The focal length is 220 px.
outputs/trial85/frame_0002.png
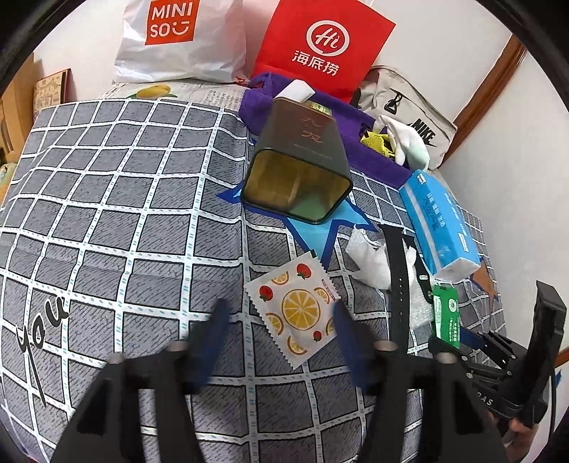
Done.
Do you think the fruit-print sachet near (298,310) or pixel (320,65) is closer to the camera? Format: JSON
{"value": "fruit-print sachet near (298,310)"}
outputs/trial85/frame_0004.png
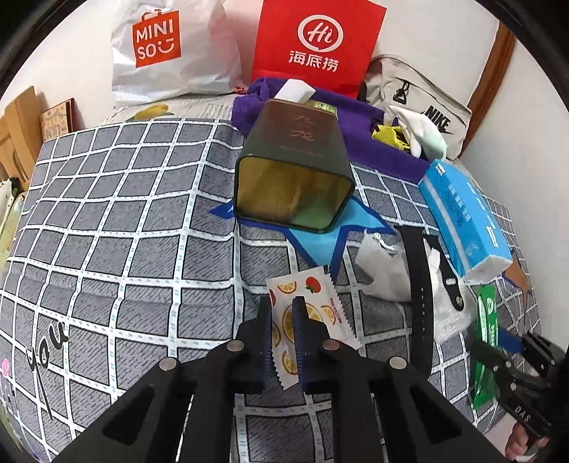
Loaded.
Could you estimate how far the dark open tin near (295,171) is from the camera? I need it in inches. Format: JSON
{"value_in": 5.2}
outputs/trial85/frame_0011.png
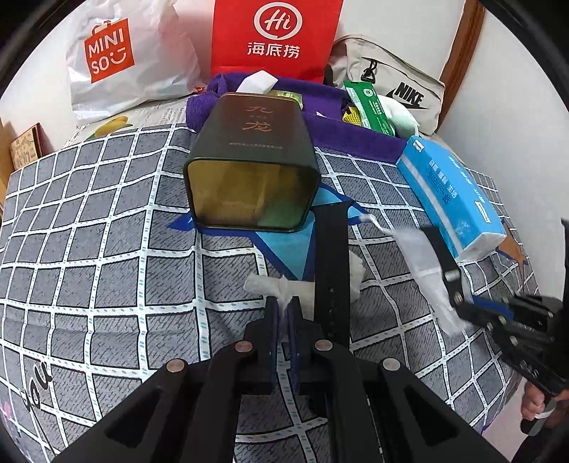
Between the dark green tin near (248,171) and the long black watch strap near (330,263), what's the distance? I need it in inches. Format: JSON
{"value_in": 2.9}
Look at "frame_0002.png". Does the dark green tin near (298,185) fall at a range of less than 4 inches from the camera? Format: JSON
{"value": false}
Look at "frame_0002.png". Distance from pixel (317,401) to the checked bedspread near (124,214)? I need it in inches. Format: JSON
{"value_in": 7.8}
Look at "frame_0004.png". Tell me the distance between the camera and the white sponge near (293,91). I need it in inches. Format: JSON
{"value_in": 8.9}
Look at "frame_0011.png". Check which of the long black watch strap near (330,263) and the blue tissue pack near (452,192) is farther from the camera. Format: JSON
{"value": "blue tissue pack"}
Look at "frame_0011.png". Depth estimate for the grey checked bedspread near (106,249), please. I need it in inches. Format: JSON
{"value_in": 4.9}
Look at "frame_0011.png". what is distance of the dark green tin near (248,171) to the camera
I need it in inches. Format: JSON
{"value_in": 4.5}
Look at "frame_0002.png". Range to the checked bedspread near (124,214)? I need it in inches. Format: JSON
{"value_in": 5.4}
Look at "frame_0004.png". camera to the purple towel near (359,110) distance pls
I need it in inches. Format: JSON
{"value_in": 14.2}
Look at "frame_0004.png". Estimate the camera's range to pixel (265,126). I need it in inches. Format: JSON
{"value_in": 5.8}
